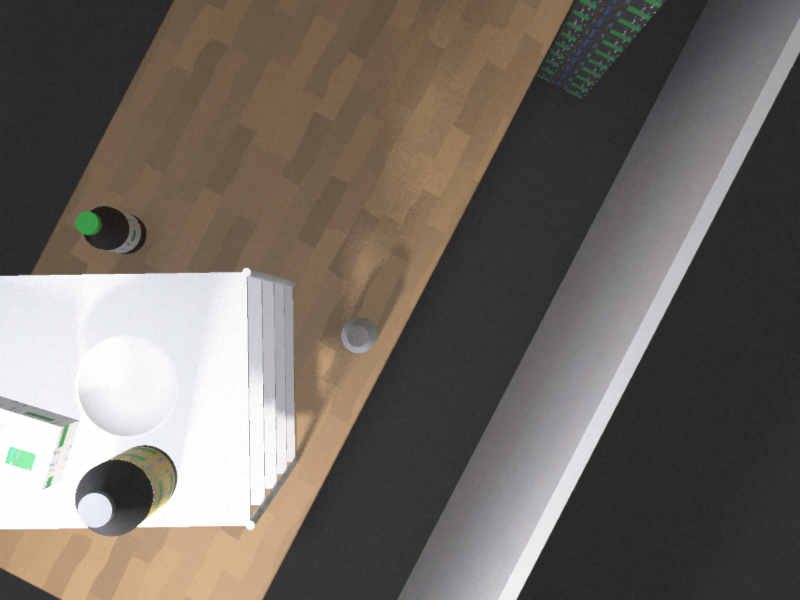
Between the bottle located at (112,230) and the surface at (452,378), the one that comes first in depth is the bottle located at (112,230).
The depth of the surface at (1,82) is 2.66 metres.
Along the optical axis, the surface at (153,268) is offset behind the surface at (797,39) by 0.26 metres.
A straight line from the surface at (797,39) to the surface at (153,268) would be 0.96 metres long.
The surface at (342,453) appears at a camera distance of 2.65 metres.
